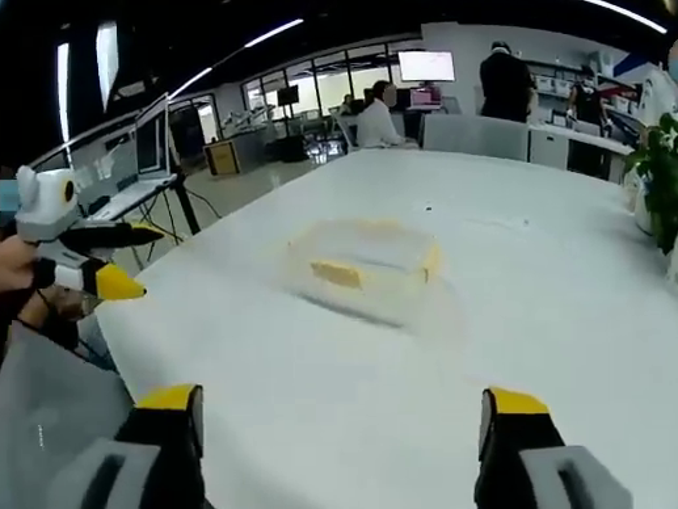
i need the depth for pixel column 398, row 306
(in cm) 30.3 cm
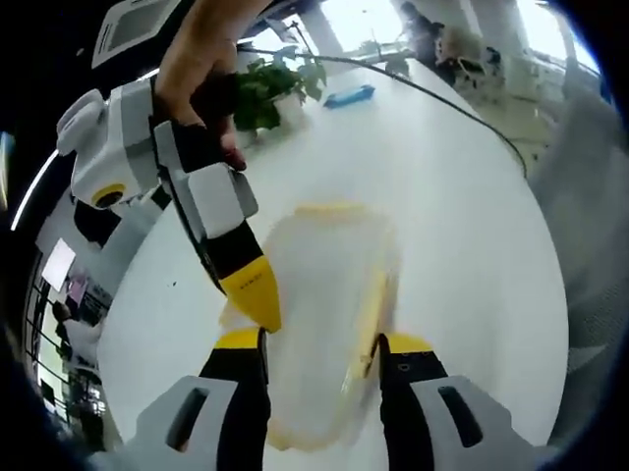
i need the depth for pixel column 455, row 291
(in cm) 14.7 cm
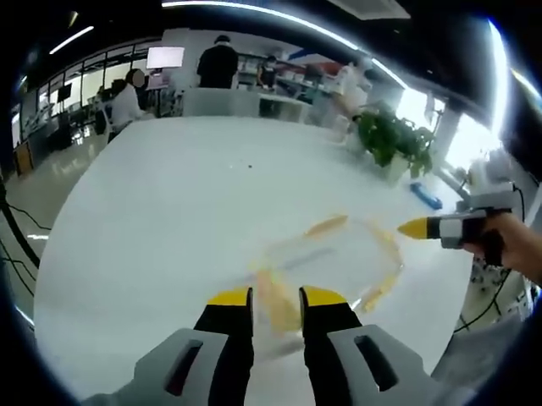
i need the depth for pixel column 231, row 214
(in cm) 29.8 cm
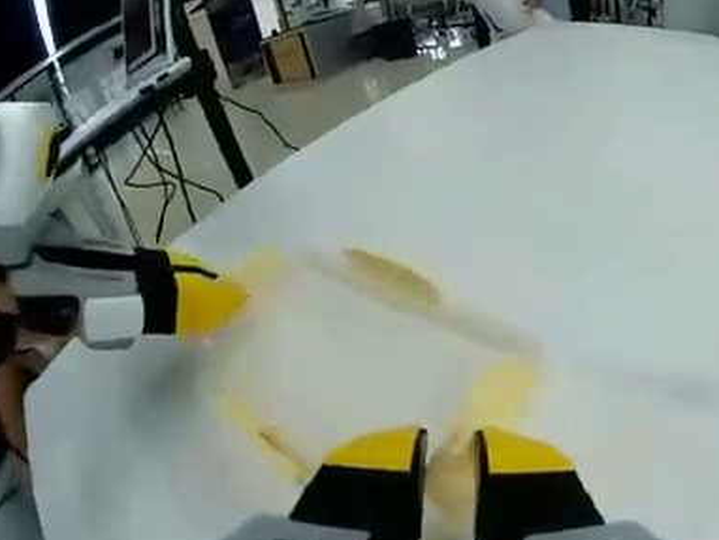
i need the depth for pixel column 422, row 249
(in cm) 23.4 cm
